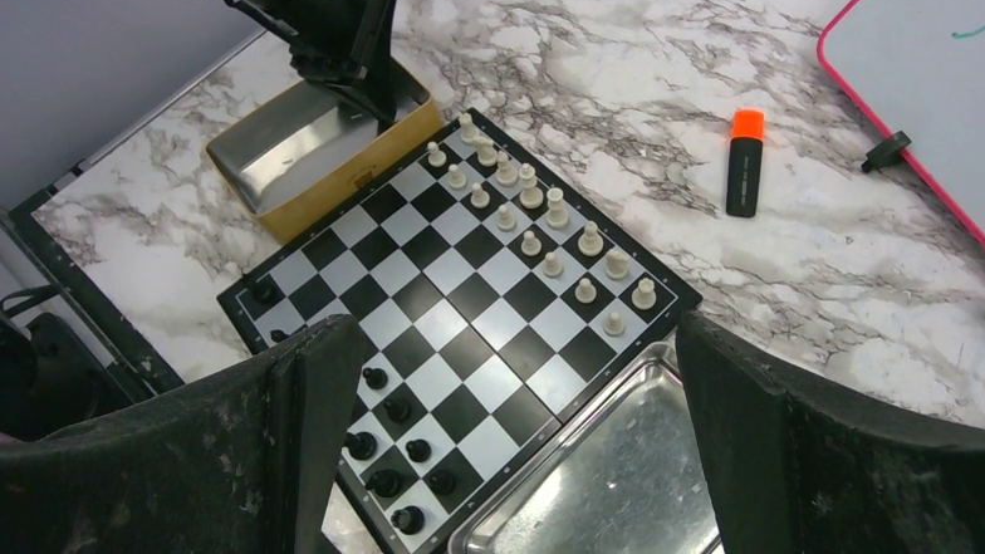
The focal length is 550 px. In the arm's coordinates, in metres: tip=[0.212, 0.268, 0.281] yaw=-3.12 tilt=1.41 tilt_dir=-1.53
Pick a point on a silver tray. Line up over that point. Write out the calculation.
Silver tray: pixel (604, 494)
Going straight down, the gripper lands at: (566, 476)
Gap right in the picture ≈ 0.025 m
Gap up in the picture ≈ -0.012 m
Picture right, in the arm's axes = (cos(yaw), sin(yaw)) = (cos(-3.12), sin(-3.12)) = (-1.000, -0.022)
Picture up, in the arm's axes = (-sin(yaw), cos(yaw)) = (0.022, -1.000)
Move = gap right * picture right + gap up * picture up = 0.025 * (-1.000, -0.022) + (-0.012) * (0.022, -1.000) = (-0.025, 0.011) m
New position = tip + move = (0.212, 0.268) + (-0.025, 0.011) = (0.187, 0.279) m
Length of the move = sqrt((-0.025)^2 + 0.011^2) = 0.027 m
Lined up before the move (within 0.02 m)? 0.027 >= 0.02, so no
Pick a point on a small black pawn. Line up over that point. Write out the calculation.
Small black pawn: pixel (375, 374)
Going straight down, the gripper lands at: (566, 476)
Gap right in the picture ≈ -0.138 m
Gap up in the picture ≈ 0.068 m
Picture right, in the arm's axes = (cos(yaw), sin(yaw)) = (cos(-3.12), sin(-3.12)) = (-1.000, -0.022)
Picture up, in the arm's axes = (-sin(yaw), cos(yaw)) = (0.022, -1.000)
Move = gap right * picture right + gap up * picture up = -0.138 * (-1.000, -0.022) + 0.068 * (0.022, -1.000) = (0.139, -0.065) m
New position = tip + move = (0.212, 0.268) + (0.139, -0.065) = (0.351, 0.203) m
Length of the move = sqrt(0.139^2 + (-0.065)^2) = 0.153 m
Lined up before the move (within 0.02 m)? 0.153 >= 0.02, so no
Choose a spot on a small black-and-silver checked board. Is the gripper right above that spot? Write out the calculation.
Small black-and-silver checked board: pixel (498, 356)
Going straight down, the gripper lands at: (566, 476)
Gap right in the picture ≈ -0.048 m
Gap up in the picture ≈ 0.082 m
Picture right, in the arm's axes = (cos(yaw), sin(yaw)) = (cos(-3.12), sin(-3.12)) = (-1.000, -0.022)
Picture up, in the arm's axes = (-sin(yaw), cos(yaw)) = (0.022, -1.000)
Move = gap right * picture right + gap up * picture up = -0.048 * (-1.000, -0.022) + 0.082 * (0.022, -1.000) = (0.050, -0.081) m
New position = tip + move = (0.212, 0.268) + (0.050, -0.081) = (0.262, 0.187) m
Length of the move = sqrt(0.050^2 + (-0.081)^2) = 0.095 m
Lined up (within 0.02 m)? 0.095 >= 0.02, so no
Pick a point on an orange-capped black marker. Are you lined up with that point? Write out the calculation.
Orange-capped black marker: pixel (749, 121)
Going straight down, the gripper lands at: (566, 476)
Gap right in the picture ≈ 0.171 m
Gap up in the picture ≈ 0.287 m
Picture right, in the arm's axes = (cos(yaw), sin(yaw)) = (cos(-3.12), sin(-3.12)) = (-1.000, -0.022)
Picture up, in the arm's axes = (-sin(yaw), cos(yaw)) = (0.022, -1.000)
Move = gap right * picture right + gap up * picture up = 0.171 * (-1.000, -0.022) + 0.287 * (0.022, -1.000) = (-0.165, -0.291) m
New position = tip + move = (0.212, 0.268) + (-0.165, -0.291) = (0.047, -0.023) m
Length of the move = sqrt((-0.165)^2 + (-0.291)^2) = 0.335 m
Lined up (within 0.02 m)? 0.335 >= 0.02, so no
